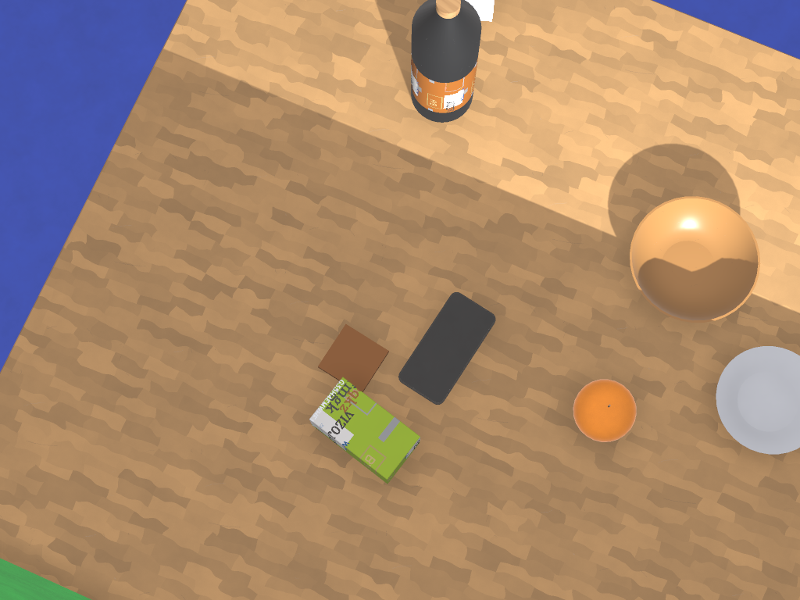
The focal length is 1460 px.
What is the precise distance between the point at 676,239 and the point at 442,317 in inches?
13.45

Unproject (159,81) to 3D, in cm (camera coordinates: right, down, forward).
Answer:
(-34.0, -30.9, 207.2)

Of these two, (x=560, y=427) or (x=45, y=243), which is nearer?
(x=560, y=427)

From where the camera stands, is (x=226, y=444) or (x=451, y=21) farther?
(x=226, y=444)

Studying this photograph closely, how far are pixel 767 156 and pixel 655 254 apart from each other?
21.6 centimetres

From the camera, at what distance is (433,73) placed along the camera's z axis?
6.170 feet

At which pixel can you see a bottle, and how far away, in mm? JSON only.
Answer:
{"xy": [444, 58], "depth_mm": 1829}

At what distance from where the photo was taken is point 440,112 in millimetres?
2020

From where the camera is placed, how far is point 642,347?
1.988 meters

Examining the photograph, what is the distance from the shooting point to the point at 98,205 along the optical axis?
2034 millimetres

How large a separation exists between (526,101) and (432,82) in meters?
0.203

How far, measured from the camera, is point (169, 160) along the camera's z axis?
204.7 cm

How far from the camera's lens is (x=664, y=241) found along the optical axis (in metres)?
2.014

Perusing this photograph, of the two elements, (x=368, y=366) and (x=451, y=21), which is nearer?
(x=451, y=21)

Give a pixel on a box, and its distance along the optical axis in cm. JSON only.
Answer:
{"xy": [365, 430], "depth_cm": 190.1}

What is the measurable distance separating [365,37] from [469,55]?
0.941ft

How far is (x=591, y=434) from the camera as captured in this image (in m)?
1.912

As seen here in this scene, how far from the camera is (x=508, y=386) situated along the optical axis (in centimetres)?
197.7

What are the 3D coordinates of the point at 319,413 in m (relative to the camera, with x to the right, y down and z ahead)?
(-0.104, 0.148, 1.906)
